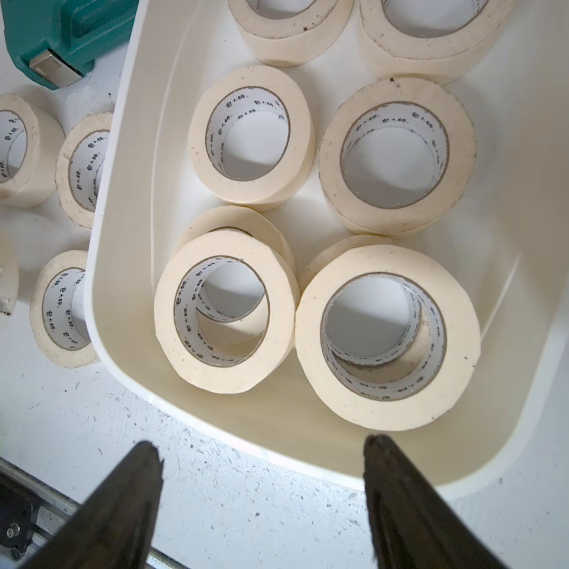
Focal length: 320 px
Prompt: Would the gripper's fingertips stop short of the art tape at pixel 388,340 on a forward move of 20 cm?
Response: nope

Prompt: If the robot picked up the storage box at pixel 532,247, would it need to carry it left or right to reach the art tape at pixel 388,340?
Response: left

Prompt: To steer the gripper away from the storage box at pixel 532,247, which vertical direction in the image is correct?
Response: down

